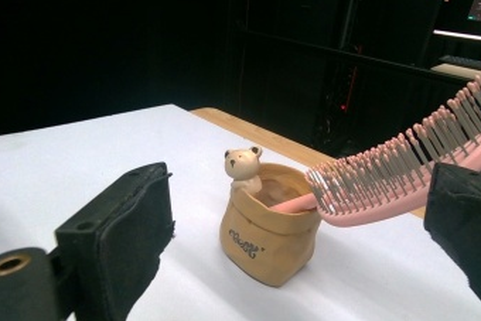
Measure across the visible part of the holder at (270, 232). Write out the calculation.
Real span: about 10.2 cm
Edge pixels: (265, 284), (274, 164)
Span in pixels = sqrt((274 - 265)^2 + (284 - 164)^2) = 120 px
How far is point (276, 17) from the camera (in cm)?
137.8
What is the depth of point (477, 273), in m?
0.07
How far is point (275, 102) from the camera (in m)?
1.54
